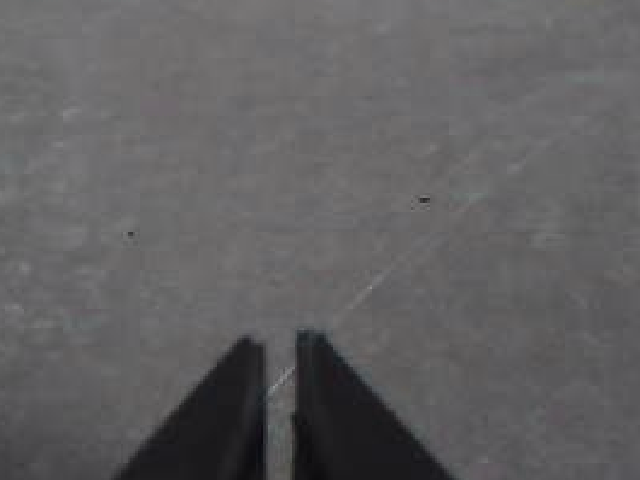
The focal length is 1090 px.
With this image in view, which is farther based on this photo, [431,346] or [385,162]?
[385,162]

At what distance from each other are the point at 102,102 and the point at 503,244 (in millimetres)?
230

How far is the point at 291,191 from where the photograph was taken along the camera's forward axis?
478mm

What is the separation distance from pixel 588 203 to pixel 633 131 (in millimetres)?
83

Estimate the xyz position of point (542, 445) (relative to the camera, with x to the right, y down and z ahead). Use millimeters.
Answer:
(67, 62, 345)

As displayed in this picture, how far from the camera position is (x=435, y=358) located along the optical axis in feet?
1.25

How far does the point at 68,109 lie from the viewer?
1.795ft

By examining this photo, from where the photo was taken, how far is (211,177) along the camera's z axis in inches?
19.22

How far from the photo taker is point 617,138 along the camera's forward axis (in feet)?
1.74

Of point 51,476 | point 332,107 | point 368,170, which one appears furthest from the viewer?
point 332,107

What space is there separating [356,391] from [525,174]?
400 millimetres

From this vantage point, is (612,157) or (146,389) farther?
(612,157)

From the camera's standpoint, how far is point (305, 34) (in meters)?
0.65

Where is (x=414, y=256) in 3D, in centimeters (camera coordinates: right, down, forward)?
(3.7, 0.6, 43.5)

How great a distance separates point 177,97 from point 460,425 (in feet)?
0.91

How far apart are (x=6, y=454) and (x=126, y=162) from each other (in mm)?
191

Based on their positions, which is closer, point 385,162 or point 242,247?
point 242,247

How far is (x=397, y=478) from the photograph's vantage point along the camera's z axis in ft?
0.30

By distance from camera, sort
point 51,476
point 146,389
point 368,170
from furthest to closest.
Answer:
point 368,170 > point 146,389 > point 51,476

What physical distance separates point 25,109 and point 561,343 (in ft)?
0.98

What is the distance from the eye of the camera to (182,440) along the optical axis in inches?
3.85

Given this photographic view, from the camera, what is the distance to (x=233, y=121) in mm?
539

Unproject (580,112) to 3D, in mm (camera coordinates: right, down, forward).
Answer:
(132, -65, 553)
